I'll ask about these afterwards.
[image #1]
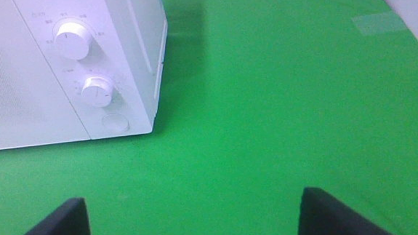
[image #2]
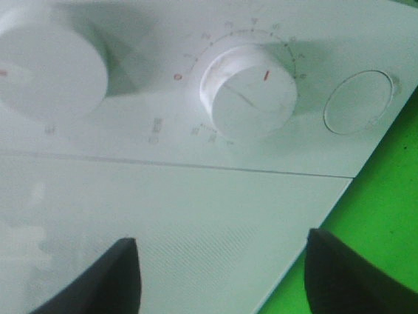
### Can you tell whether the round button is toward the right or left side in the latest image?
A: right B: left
A

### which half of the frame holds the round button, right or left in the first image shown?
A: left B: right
A

